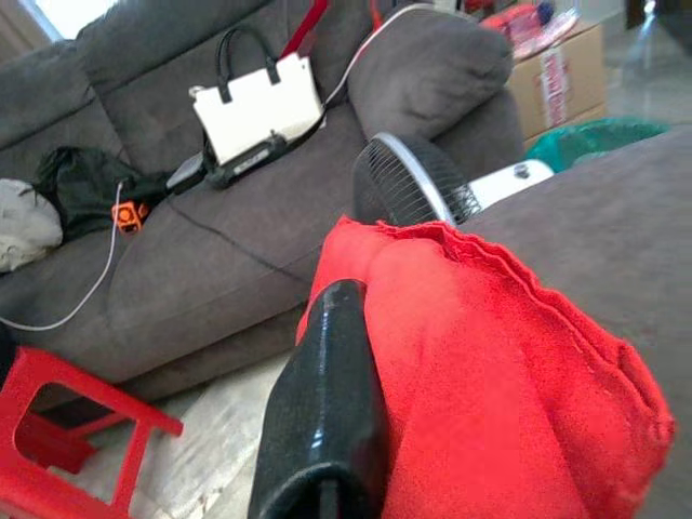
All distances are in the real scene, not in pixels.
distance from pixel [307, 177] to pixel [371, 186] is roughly 32 cm
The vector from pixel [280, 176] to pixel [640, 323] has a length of 75 cm.
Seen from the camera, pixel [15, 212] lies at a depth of 110 cm.
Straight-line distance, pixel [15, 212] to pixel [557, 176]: 125 cm.
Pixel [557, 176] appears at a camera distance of 35 cm.
